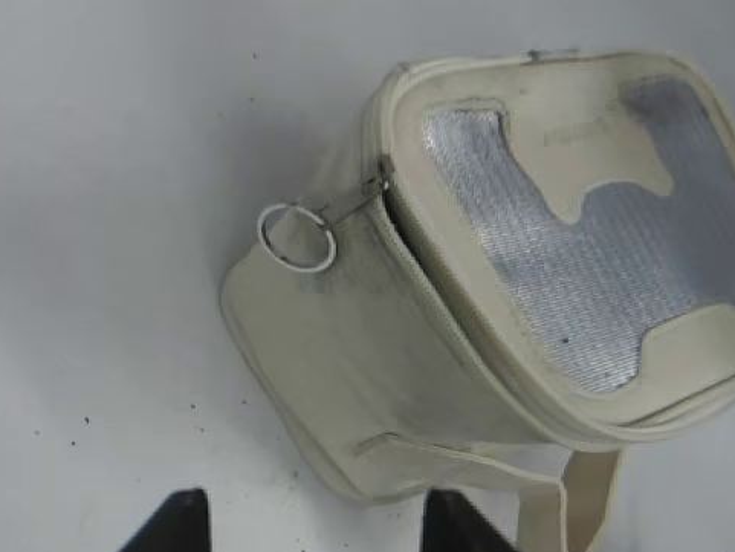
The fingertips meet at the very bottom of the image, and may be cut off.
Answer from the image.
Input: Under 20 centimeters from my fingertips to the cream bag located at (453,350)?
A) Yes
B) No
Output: A
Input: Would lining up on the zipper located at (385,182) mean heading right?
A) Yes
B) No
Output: A
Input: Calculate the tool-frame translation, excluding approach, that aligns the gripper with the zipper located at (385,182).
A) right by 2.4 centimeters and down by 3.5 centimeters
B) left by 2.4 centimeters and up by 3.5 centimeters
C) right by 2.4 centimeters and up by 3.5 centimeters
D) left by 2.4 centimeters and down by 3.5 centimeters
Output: C
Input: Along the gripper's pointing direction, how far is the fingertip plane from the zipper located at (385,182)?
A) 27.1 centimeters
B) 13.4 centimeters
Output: B
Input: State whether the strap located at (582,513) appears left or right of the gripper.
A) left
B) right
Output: B
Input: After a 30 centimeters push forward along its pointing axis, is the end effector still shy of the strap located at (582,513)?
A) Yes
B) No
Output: B
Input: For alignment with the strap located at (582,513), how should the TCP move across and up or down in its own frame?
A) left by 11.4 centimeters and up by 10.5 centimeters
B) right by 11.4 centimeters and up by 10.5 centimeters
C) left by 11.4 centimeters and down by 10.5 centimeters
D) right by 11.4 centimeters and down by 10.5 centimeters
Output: D
